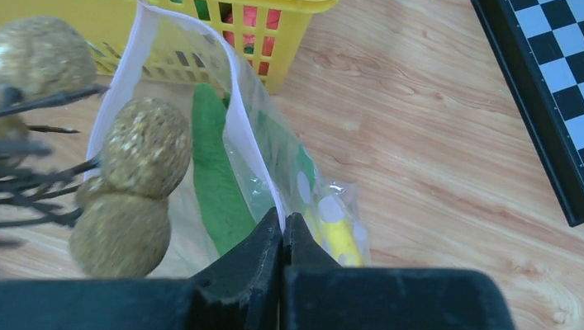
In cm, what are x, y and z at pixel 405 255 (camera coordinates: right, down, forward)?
(12.8, 10.2, 39.5)

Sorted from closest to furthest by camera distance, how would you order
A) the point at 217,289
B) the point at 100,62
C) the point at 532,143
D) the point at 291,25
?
1. the point at 217,289
2. the point at 291,25
3. the point at 100,62
4. the point at 532,143

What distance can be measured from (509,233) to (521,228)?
0.056 feet

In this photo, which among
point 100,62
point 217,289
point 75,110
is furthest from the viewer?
point 75,110

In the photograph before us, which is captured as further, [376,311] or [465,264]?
[465,264]

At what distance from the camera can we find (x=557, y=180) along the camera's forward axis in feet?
1.369

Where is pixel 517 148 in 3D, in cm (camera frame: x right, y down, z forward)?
(27.8, -2.1, 42.8)

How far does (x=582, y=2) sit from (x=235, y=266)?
550 millimetres

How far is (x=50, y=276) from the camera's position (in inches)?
14.40

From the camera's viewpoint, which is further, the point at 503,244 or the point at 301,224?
the point at 503,244

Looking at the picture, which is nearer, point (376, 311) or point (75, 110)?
point (376, 311)

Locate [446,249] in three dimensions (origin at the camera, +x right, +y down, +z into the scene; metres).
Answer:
(0.178, 0.097, 0.400)

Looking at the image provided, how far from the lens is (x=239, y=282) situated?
0.075 meters

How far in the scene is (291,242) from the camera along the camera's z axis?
0.104m

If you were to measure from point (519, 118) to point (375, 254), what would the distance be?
25.1cm

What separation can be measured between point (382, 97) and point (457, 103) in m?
0.095

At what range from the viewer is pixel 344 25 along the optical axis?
439 millimetres

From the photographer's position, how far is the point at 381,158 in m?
0.413

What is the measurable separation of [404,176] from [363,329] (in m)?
0.401

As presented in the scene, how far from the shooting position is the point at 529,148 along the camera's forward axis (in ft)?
1.408

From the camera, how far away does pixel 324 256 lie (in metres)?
0.093

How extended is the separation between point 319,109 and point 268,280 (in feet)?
1.165

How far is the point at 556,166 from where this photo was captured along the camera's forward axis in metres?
0.414
